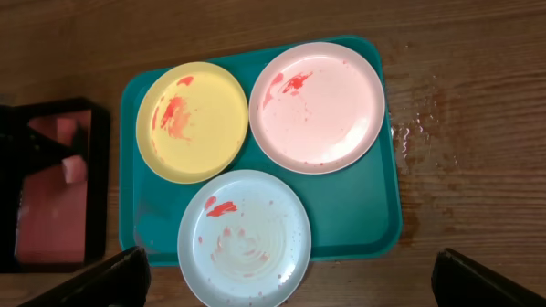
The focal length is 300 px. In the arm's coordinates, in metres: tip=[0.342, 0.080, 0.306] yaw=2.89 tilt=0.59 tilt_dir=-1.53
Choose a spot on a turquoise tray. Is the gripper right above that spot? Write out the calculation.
Turquoise tray: at (350, 197)
Going straight down, the gripper lands at: (335, 211)
Offset right in the image ≈ 0.020 m
Offset up in the image ≈ 0.020 m
Image right, in the arm's axes = (cos(yaw), sin(yaw)) = (cos(2.89), sin(2.89)) = (-0.969, 0.249)
Image up, in the arm's axes = (-sin(yaw), cos(yaw)) = (-0.249, -0.969)
Move = offset right * image right + offset up * image up = 0.020 * (-0.969, 0.249) + 0.020 * (-0.249, -0.969) = (-0.024, -0.014) m
Target = tip + move = (0.342, 0.080) + (-0.024, -0.014) = (0.318, 0.066) m
Distance to move = sqrt((-0.024)^2 + (-0.014)^2) = 0.028 m
Lined up (within 0.02 m)? 0.028 >= 0.02, so no
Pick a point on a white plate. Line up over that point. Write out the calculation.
White plate: at (244, 237)
Going straight down, the gripper lands at: (335, 211)
Offset right in the image ≈ -0.124 m
Offset up in the image ≈ -0.035 m
Image right, in the arm's axes = (cos(yaw), sin(yaw)) = (cos(2.89), sin(2.89)) = (-0.969, 0.249)
Image up, in the arm's axes = (-sin(yaw), cos(yaw)) = (-0.249, -0.969)
Move = offset right * image right + offset up * image up = -0.124 * (-0.969, 0.249) + (-0.035) * (-0.249, -0.969) = (0.129, 0.003) m
Target = tip + move = (0.342, 0.080) + (0.129, 0.003) = (0.471, 0.083) m
Distance to move = sqrt(0.129^2 + 0.003^2) = 0.129 m
Lined up before moving (within 0.02 m)? 0.129 >= 0.02, so no
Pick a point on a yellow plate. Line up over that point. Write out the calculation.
Yellow plate: at (192, 122)
Going straight down, the gripper lands at: (335, 211)
Offset right in the image ≈ -0.216 m
Offset up in the image ≈ 0.132 m
Image right, in the arm's axes = (cos(yaw), sin(yaw)) = (cos(2.89), sin(2.89)) = (-0.969, 0.249)
Image up, in the arm's axes = (-sin(yaw), cos(yaw)) = (-0.249, -0.969)
Move = offset right * image right + offset up * image up = -0.216 * (-0.969, 0.249) + 0.132 * (-0.249, -0.969) = (0.176, -0.182) m
Target = tip + move = (0.342, 0.080) + (0.176, -0.182) = (0.518, -0.102) m
Distance to move = sqrt(0.176^2 + (-0.182)^2) = 0.253 m
Lined up before moving (within 0.02 m)? 0.253 >= 0.02, so no
